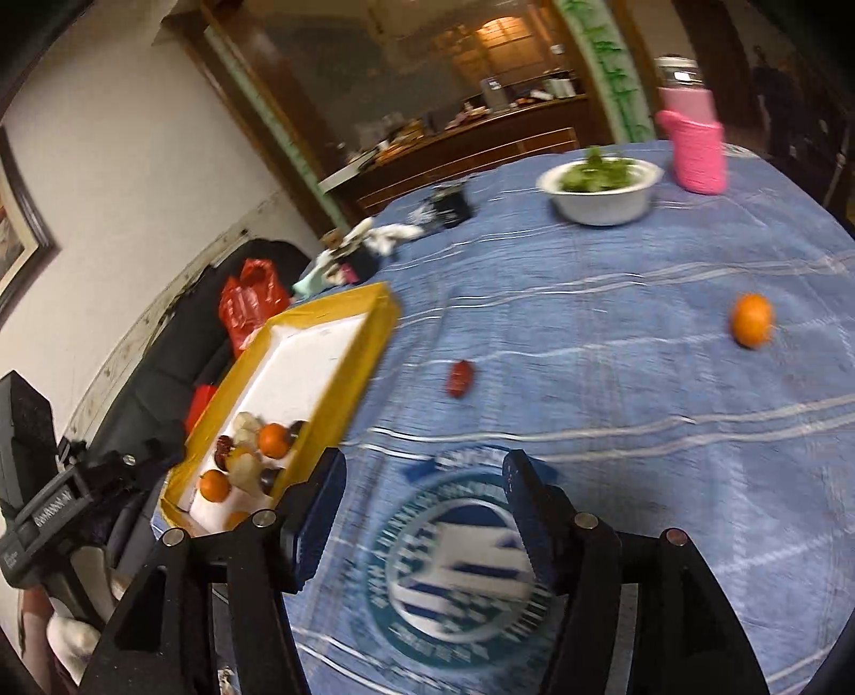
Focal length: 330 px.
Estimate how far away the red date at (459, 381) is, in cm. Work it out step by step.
Real size ≈ 2.9 cm
Endpoints: (454, 397), (466, 360)
Size in pixels = √((466 − 454)² + (397 − 360)²) = 39 px
Distance from the camera = focal length × real size ÷ size in pixels = 330 × 2.9 ÷ 39 = 24.5 cm
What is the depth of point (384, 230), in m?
0.473
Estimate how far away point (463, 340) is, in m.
0.279
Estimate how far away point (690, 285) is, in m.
0.196
